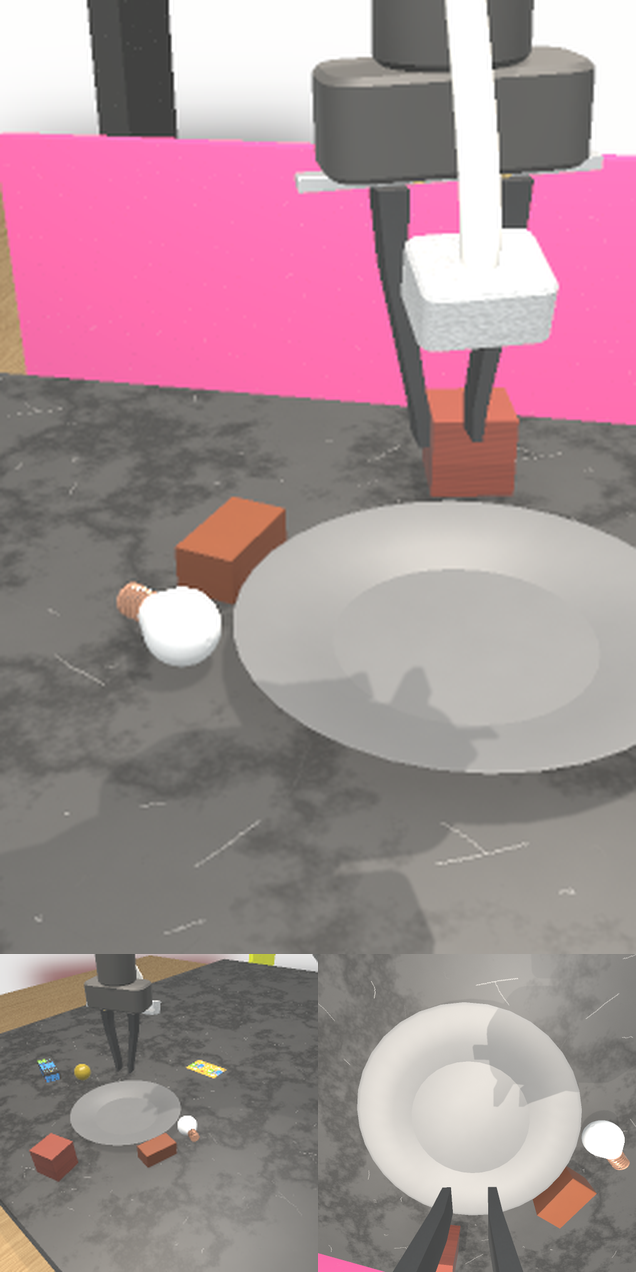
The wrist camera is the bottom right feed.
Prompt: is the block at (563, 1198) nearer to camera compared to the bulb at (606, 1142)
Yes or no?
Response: no

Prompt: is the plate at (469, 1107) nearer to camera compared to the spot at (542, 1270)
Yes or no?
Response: yes

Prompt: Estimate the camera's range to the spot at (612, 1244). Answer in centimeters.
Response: That's 24 cm.

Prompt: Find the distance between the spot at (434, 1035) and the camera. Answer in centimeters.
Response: It's roughly 17 cm from the lens.

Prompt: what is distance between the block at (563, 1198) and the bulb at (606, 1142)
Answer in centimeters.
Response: Around 8 cm, point to point.

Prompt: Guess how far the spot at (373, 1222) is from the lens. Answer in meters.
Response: Depth: 0.26 m.

